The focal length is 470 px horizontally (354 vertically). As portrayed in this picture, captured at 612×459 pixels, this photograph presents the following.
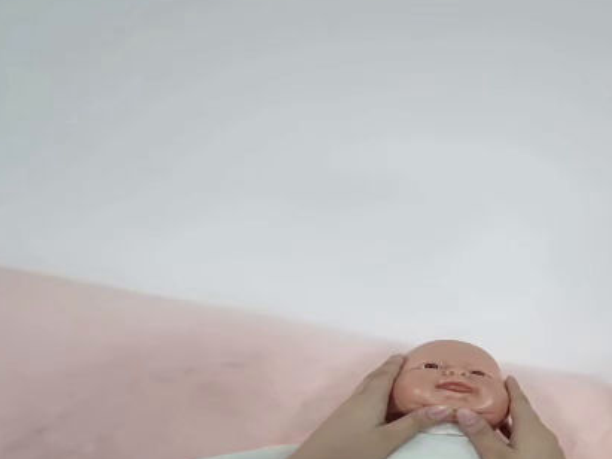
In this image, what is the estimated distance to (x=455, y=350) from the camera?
0.379m

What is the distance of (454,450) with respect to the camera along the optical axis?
290mm

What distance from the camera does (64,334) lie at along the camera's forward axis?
569mm

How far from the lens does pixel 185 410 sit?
430 millimetres
